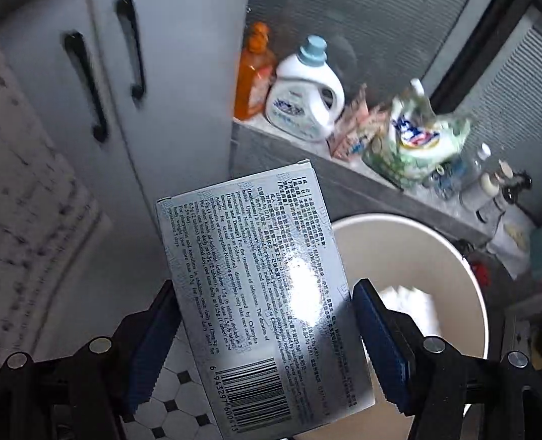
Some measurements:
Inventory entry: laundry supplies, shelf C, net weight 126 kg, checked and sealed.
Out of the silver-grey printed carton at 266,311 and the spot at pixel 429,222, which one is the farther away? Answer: the spot at pixel 429,222
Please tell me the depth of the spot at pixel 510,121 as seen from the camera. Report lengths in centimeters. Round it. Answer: roughly 55 centimeters
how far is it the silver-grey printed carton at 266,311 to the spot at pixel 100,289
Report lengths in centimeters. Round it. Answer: roughly 39 centimeters
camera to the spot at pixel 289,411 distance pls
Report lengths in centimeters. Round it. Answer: roughly 10 centimeters
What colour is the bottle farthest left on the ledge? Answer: Orange
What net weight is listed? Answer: 126 kg
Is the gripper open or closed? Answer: Partly open, around a carton
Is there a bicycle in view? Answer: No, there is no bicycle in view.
